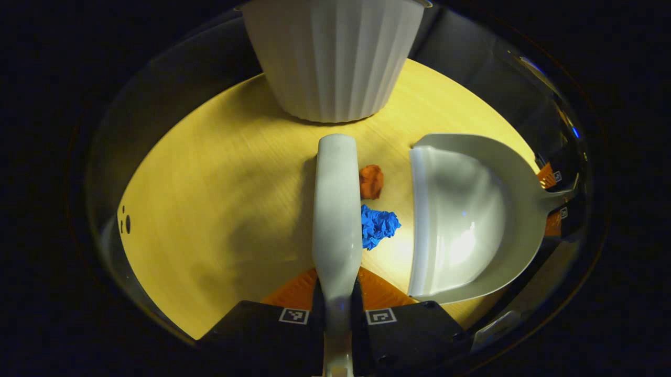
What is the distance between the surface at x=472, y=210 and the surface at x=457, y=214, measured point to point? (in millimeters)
29 millimeters
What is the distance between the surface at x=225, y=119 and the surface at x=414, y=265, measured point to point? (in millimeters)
377 millimeters
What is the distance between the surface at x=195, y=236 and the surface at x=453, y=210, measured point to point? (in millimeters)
356 millimeters
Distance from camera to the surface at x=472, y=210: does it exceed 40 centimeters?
no
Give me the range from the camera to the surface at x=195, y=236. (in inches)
6.8 inches
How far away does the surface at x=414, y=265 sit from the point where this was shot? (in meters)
0.161 meters
